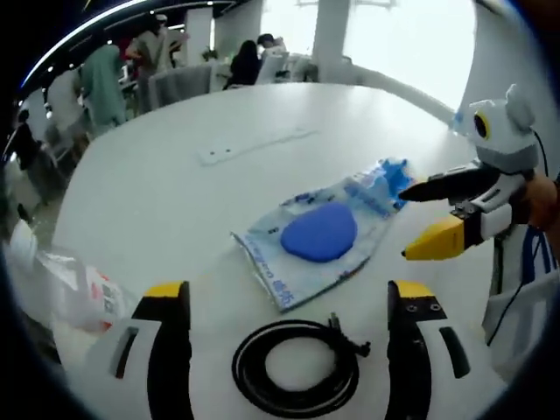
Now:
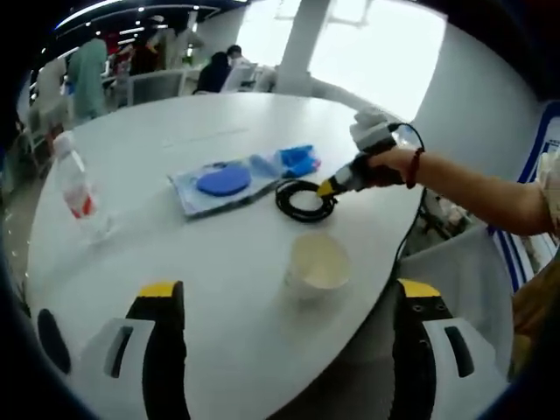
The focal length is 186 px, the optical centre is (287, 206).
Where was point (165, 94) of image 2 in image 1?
[195, 91]
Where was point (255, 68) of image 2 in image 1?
[287, 57]
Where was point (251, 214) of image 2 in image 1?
[368, 285]
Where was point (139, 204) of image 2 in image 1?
[189, 280]
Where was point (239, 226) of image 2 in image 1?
[357, 308]
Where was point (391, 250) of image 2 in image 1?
[484, 293]
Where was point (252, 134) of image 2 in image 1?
[324, 139]
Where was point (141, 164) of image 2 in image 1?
[177, 198]
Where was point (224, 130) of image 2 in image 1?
[286, 135]
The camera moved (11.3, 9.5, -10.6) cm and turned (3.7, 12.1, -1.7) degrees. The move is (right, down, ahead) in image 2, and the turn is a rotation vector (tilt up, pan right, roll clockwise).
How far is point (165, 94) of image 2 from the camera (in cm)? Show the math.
Match in image 1: (195, 91)
Lens distortion: too large to triangulate
Estimated depth ≈ 91.0 cm
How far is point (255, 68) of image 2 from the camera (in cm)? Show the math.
Match in image 1: (287, 57)
Lens distortion: too large to triangulate
Estimated depth ≈ 218.8 cm
